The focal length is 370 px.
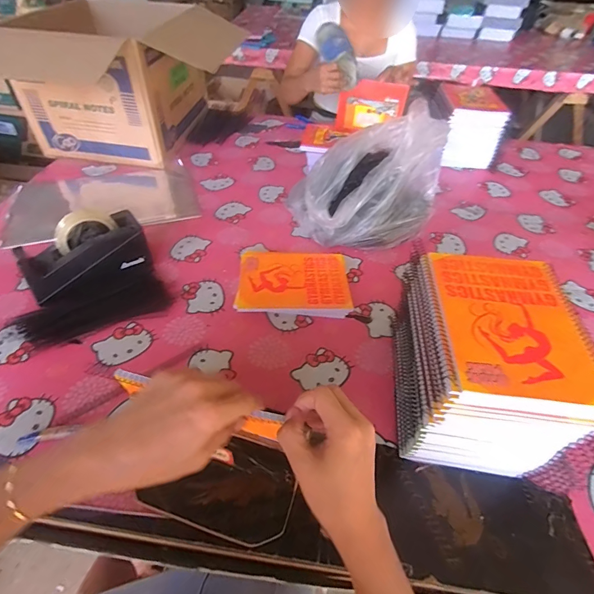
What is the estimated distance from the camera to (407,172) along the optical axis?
2.404ft

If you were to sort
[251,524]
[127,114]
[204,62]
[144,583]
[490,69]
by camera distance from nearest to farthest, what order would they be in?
[251,524]
[144,583]
[127,114]
[204,62]
[490,69]

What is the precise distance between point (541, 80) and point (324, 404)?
2448 mm

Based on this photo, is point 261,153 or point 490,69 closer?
point 261,153

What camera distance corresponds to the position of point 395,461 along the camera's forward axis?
494 mm

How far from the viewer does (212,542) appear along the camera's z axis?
1.414 ft

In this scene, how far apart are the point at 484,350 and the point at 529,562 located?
26.5cm

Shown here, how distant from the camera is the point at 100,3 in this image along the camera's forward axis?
3.648 feet

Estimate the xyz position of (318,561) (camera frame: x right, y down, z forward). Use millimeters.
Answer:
(24, 297, 421)

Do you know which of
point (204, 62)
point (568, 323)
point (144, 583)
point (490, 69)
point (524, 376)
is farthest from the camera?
point (490, 69)

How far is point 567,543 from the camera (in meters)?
0.440

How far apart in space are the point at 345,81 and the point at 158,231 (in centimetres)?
72.3

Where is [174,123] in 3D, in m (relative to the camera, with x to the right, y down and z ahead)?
(-0.353, -0.501, 1.037)

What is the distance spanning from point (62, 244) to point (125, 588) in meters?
0.587

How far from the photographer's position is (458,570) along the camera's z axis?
41.7cm

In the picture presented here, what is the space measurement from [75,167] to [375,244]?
858 millimetres

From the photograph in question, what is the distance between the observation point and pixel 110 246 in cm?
65.8

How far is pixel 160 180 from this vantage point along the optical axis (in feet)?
3.335

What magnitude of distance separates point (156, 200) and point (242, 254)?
42.8 centimetres

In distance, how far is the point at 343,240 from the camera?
75.1cm

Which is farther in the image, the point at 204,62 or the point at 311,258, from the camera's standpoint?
the point at 204,62

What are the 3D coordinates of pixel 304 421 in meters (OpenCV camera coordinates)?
(0.006, 0.112, 0.331)

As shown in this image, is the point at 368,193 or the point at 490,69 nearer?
the point at 368,193
